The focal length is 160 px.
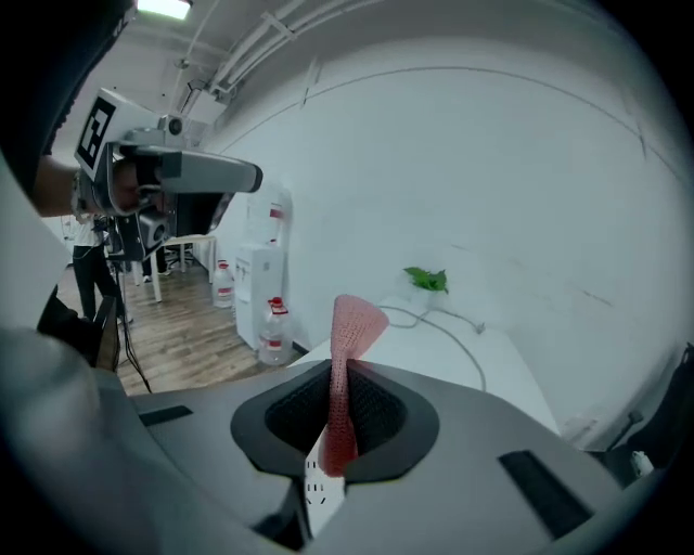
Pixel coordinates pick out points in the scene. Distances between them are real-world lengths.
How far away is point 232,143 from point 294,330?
266.2 cm

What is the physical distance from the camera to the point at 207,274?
2589 mm

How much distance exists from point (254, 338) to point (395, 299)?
3.809ft

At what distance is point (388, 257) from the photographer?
0.84m

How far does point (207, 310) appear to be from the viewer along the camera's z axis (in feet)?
5.34

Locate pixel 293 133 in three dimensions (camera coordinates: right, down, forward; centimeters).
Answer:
(-44.1, -120.4, 107.3)

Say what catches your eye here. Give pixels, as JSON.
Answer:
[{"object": "pink mesh cloth", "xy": [350, 322]}, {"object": "white power strip", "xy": [318, 491]}]

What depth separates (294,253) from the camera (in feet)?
3.99

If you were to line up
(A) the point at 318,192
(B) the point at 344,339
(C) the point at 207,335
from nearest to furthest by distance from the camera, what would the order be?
(B) the point at 344,339 < (A) the point at 318,192 < (C) the point at 207,335

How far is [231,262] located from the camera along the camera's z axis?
1904 mm

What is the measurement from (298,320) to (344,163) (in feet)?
3.86

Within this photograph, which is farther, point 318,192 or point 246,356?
point 246,356

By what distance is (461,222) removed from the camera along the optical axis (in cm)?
63.7

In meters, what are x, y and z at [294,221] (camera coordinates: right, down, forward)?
(-0.393, -0.431, 1.179)

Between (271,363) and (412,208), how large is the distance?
1440 mm

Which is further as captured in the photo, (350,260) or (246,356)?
(246,356)

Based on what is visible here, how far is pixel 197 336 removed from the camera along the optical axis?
1.21 meters

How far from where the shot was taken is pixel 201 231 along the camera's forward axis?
0.448 feet
